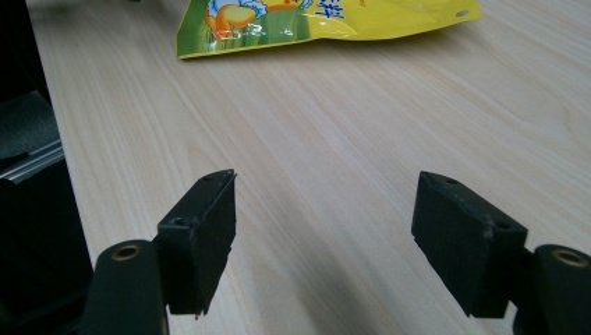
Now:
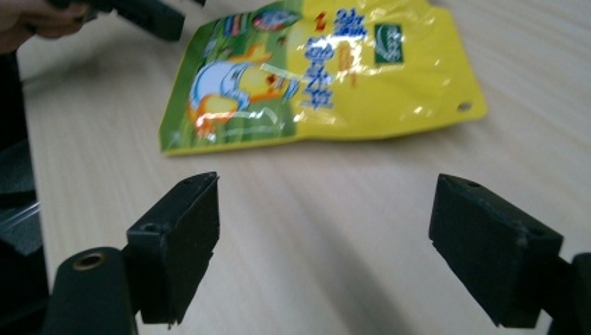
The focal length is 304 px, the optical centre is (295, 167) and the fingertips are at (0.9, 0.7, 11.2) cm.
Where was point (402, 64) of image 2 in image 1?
out of view
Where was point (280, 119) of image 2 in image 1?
[295, 26]
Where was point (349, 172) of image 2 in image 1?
[355, 73]
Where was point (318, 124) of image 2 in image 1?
[330, 30]
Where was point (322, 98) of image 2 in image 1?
[334, 11]
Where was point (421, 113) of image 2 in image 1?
[423, 20]
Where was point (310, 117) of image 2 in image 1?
[323, 24]
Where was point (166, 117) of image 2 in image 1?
[184, 24]
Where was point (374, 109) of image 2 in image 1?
[380, 20]
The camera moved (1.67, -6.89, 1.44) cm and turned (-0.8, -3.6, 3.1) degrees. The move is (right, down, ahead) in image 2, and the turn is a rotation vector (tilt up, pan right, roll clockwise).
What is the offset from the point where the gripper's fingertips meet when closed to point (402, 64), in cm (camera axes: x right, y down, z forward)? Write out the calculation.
Same point in image 1: out of view, so can't triangulate
Estimated depth: about 19.4 cm
Right of the camera = (x - centre x) * depth / focal length = (402 - 295) * 19.4 / 304 = 6.8 cm
Down from the camera = (y - centre y) * depth / focal length = (64 - 167) * 19.4 / 304 = -6.6 cm
Offset = (right, down, depth) - fingertips = (6.8, -6.6, 19.4) - (0.9, 0.7, 11.2) = (5.9, -7.3, 8.2) cm
Would the fingertips close on that exact spot? no
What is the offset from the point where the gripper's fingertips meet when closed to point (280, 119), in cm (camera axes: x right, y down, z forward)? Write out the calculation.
Same point in image 1: (295, 26)
Lens distortion: small
With the camera's turn undone = (295, 26) rotated by (0.8, 3.6, -3.1) degrees = (306, 20)
Shift in y = 20 - 119 = -99 px
Pixels from centre = 20 - 167 = -147 px
Depth = (focal length * move down - pixels from centre * move ahead) / shift = (304 * (-6.89) - (-147) * 1.44) / (-99) = (-2094.56 - (-211.68)) / (-99) = -1882.88 / (-99) = 19.0 cm
Right of the camera = (x - centre x) * depth / focal length = (280 - 295) * 19.0 / 304 = -0.9 cm
Down from the camera = (y - centre y) * depth / focal length = (119 - 167) * 19.0 / 304 = -3.0 cm
Offset = (right, down, depth) - fingertips = (-0.9, -3.0, 19.0) - (0.9, 0.7, 11.2) = (-1.8, -3.7, 7.8) cm
Would the fingertips close on that exact spot? no
